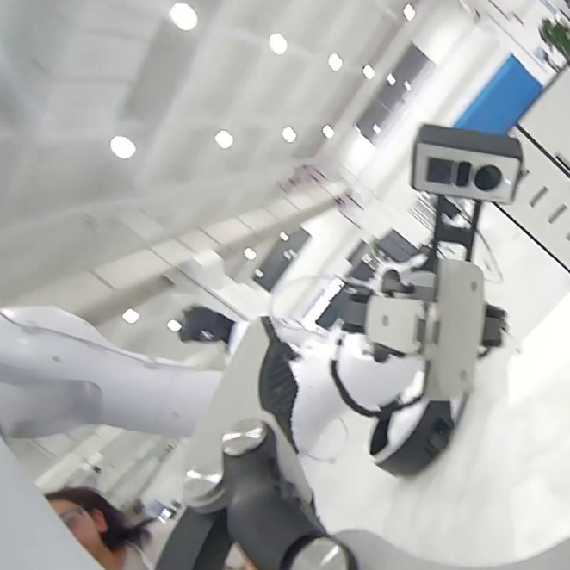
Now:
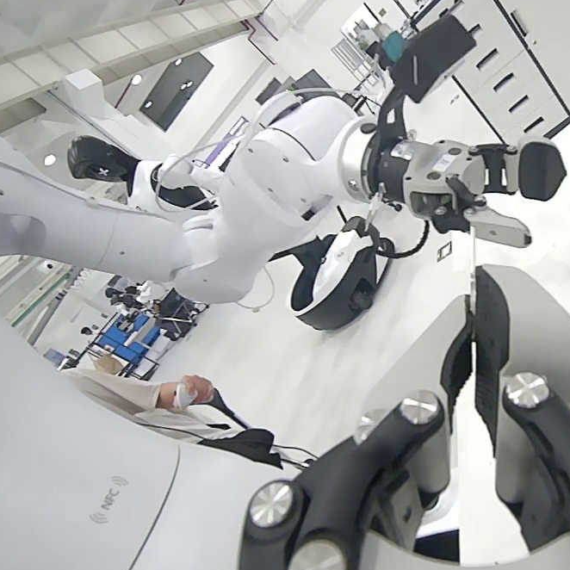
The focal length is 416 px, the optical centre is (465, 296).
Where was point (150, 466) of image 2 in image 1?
out of view
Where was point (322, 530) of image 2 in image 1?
on the gripper
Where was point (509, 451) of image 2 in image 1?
moved
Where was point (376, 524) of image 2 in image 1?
on the gripper
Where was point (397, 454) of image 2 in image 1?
on the gripper
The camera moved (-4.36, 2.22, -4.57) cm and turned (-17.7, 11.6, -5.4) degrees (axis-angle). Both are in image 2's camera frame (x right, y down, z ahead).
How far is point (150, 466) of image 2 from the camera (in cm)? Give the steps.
Same point in image 1: out of view, so can't triangulate
Depth by eye ≈ 35.0 cm
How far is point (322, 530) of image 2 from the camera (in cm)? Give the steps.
Same point in image 1: it moves with the camera, so can't triangulate
Depth by eye ≈ 6.2 cm
